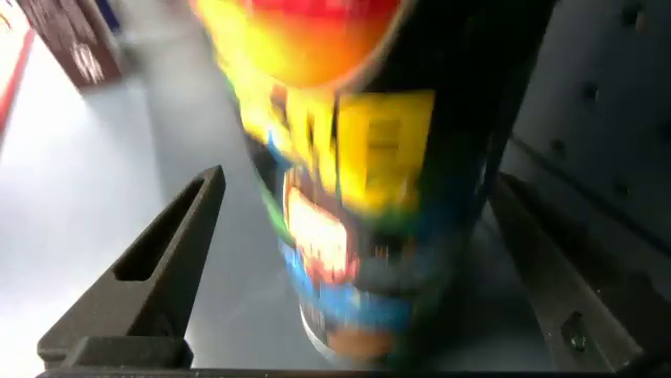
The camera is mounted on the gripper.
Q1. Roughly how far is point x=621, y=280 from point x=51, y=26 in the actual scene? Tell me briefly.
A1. Around 41 cm, point to point.

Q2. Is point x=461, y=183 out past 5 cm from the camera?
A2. Yes

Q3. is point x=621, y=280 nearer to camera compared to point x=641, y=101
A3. Yes

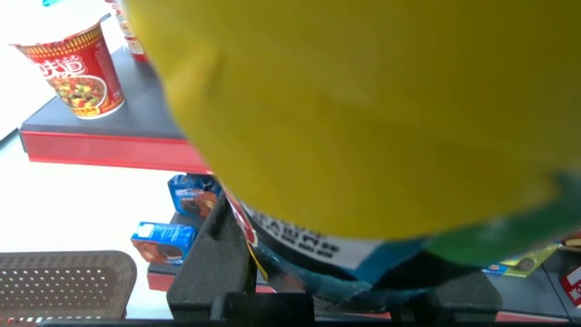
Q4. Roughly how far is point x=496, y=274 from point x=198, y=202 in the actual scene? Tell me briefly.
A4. Around 67 cm, point to point.

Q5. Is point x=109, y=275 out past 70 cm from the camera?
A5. No

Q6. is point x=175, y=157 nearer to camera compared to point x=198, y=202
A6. Yes

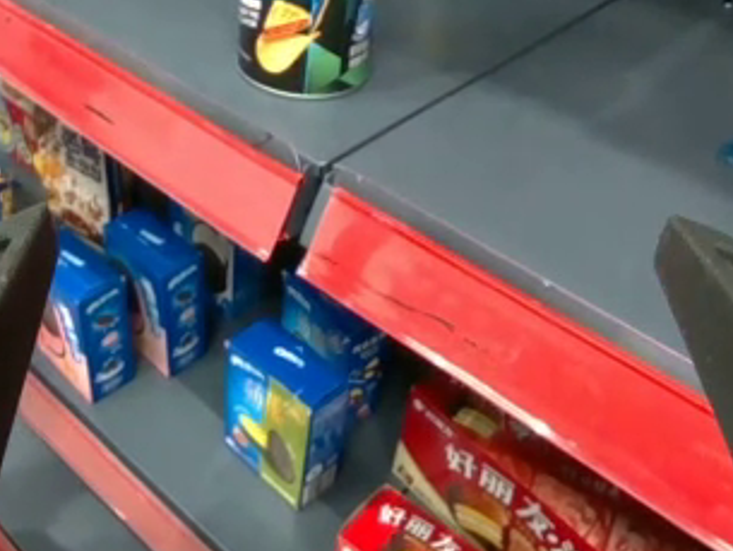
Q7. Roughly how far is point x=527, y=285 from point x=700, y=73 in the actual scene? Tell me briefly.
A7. Around 22 cm, point to point.

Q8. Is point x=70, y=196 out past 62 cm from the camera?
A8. Yes

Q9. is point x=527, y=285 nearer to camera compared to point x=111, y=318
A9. Yes

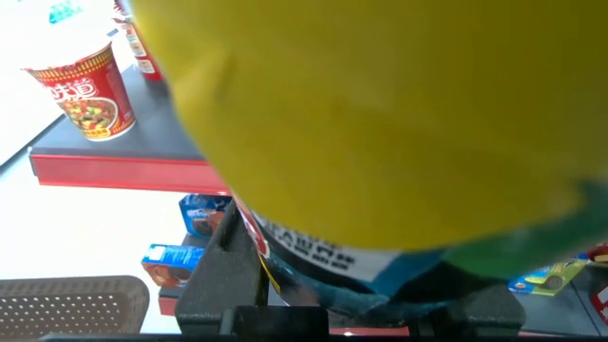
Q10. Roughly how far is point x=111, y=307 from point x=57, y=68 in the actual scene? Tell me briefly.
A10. Around 24 cm, point to point.

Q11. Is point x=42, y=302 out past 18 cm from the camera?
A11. Yes

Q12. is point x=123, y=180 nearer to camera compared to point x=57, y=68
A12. No

